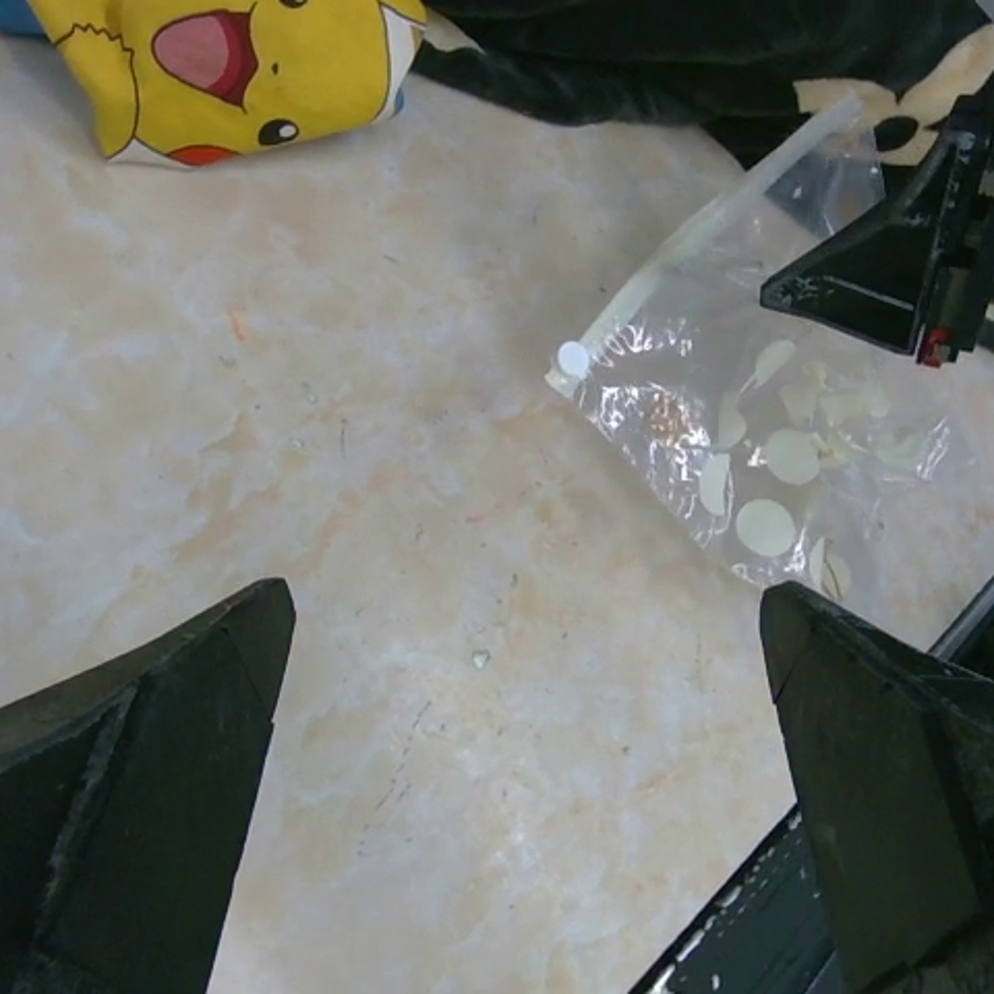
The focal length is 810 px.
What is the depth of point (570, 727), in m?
0.39
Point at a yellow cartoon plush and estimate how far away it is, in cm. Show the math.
Position in the image: (191, 81)
Edge pixels: (81, 82), (398, 82)
Size in pixels = 398 − 81 = 317 px
Physical size ≈ 13.3 cm
Depth = focal length × physical size / size in pixels = 810 × 13.3 / 317 = 34.0 cm
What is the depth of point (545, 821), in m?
0.37
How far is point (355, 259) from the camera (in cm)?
40.3
